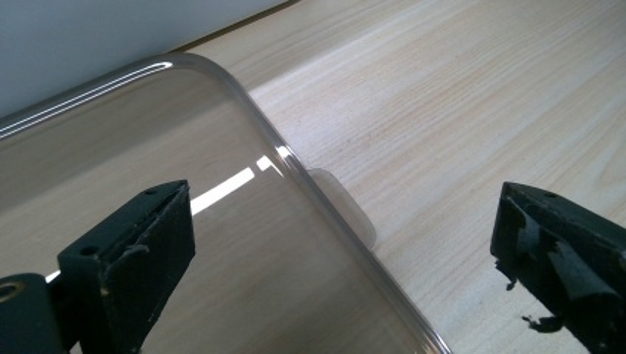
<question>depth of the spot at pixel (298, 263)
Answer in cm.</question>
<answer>About 13.2 cm</answer>
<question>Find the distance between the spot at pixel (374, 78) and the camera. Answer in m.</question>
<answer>About 0.176 m</answer>
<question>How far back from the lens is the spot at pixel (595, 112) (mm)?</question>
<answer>About 177 mm</answer>
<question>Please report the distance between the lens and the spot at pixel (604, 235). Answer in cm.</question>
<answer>About 6.0 cm</answer>
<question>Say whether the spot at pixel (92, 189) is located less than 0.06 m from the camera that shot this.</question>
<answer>No</answer>
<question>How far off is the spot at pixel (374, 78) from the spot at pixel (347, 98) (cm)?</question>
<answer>About 2.1 cm</answer>
